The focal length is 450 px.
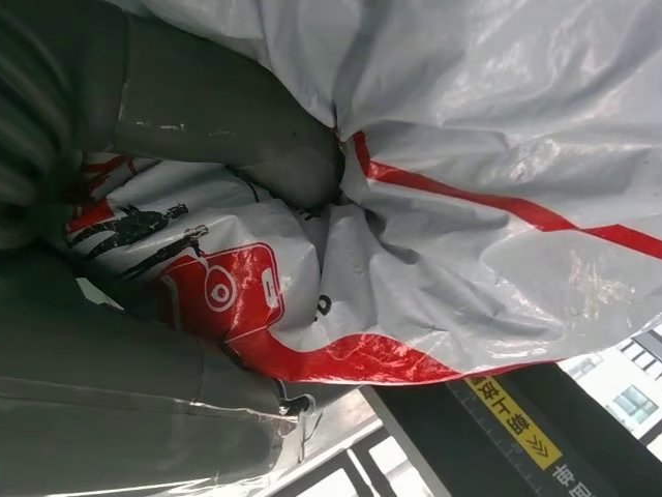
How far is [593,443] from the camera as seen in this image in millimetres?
331

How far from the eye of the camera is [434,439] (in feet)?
1.13

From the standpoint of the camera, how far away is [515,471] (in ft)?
1.06

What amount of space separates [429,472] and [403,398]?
60mm

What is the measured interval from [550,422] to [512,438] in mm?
35

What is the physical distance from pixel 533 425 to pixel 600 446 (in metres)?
0.05

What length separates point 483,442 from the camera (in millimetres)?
339

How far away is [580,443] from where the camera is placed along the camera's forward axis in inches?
13.05

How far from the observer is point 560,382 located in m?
0.37

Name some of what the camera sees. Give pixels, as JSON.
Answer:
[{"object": "package", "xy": [528, 155]}]

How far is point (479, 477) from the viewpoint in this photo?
32.2cm

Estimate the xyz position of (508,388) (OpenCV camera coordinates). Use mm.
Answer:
(149, 118, 367)

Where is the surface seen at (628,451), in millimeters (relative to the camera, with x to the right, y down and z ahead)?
(225, 154, 324)

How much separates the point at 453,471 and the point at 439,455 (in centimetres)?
1.5

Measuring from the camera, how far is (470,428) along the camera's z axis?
1.139 ft
